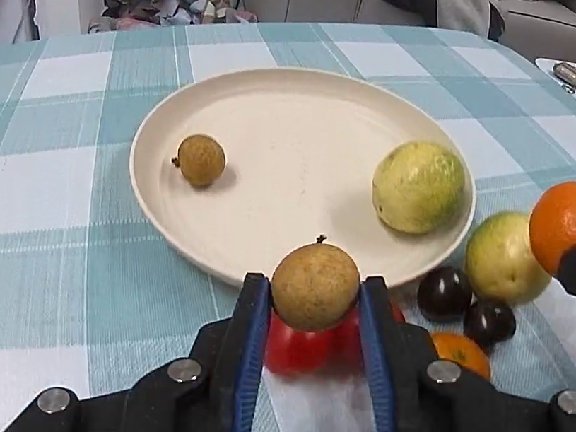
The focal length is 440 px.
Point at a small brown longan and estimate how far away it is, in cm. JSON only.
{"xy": [201, 160], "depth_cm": 22.8}
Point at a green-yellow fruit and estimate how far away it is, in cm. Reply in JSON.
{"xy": [419, 187], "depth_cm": 20.6}
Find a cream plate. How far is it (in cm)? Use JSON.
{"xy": [297, 127], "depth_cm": 29.7}
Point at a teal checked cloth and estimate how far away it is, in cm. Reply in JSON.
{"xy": [8, 227], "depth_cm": 19.9}
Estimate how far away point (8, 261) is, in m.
0.183
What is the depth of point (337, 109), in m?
0.315
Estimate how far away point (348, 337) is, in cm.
16.5
